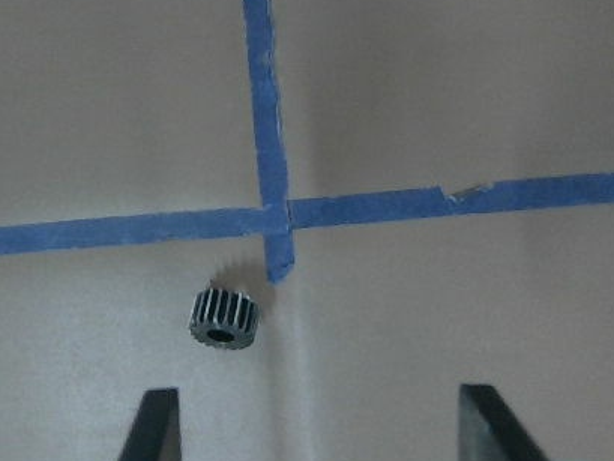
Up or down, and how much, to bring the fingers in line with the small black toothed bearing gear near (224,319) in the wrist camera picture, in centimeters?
0.2 centimeters up.
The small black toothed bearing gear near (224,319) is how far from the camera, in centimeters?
About 22.7 centimeters.
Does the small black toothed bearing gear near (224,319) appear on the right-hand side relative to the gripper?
No.
